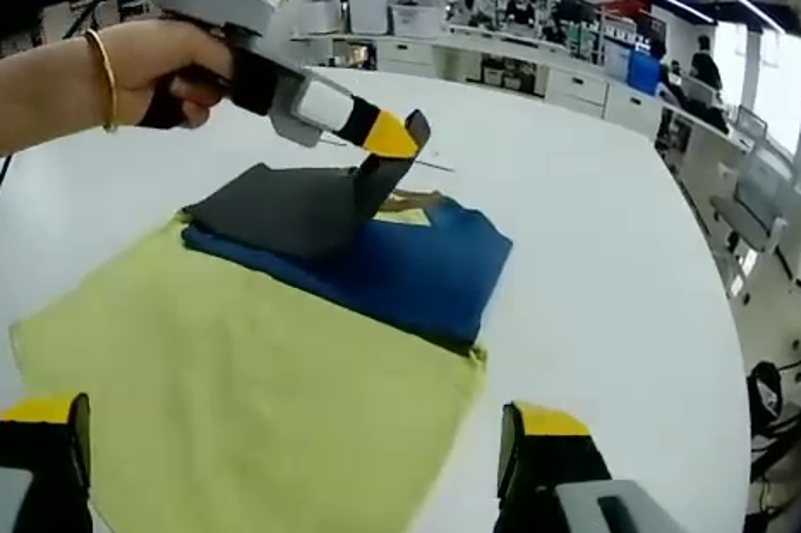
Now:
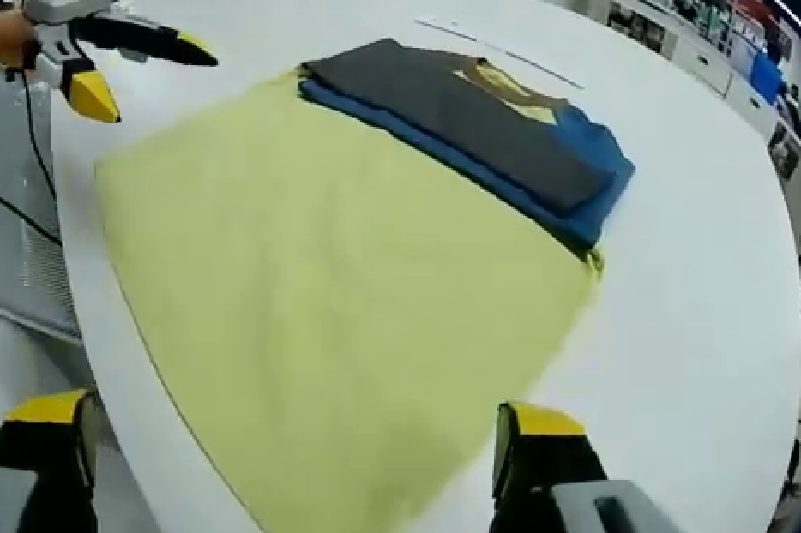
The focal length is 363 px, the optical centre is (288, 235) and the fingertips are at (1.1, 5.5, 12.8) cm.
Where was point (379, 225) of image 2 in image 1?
[270, 374]
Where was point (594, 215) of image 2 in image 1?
[472, 309]
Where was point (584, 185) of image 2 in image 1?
[459, 282]
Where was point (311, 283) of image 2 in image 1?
[221, 438]
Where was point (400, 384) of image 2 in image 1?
[315, 507]
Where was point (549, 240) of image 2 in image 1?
[428, 348]
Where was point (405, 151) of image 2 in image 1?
[286, 292]
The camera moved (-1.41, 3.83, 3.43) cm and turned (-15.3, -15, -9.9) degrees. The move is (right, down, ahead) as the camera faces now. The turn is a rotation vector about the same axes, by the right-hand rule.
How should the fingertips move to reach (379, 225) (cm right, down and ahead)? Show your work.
Match in image 1: (270, 374)
Lens distortion: too large to triangulate
Estimated depth ~ 21.8 cm
Right of the camera = (x - centre x) * depth / focal length = (379 - 288) * 21.8 / 363 = 5.5 cm
Down from the camera = (y - centre y) * depth / focal length = (225 - 235) * 21.8 / 363 = -0.6 cm
Offset = (right, down, depth) - fingertips = (5.5, -0.6, 21.8) - (1.1, 5.5, 12.8) = (4.4, -6.1, 9.0) cm
Would closing now pinch that exact spot? no
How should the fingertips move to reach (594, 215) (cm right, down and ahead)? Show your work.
Match in image 1: (472, 309)
Lens distortion: too large to triangulate
Estimated depth ~ 18.6 cm
Right of the camera ~ 21.3 cm
Down from the camera ~ -1.4 cm
Offset = (right, down, depth) - fingertips = (21.3, -1.4, 18.6) - (1.1, 5.5, 12.8) = (20.2, -6.9, 5.8) cm
Would closing now pinch that exact spot? no
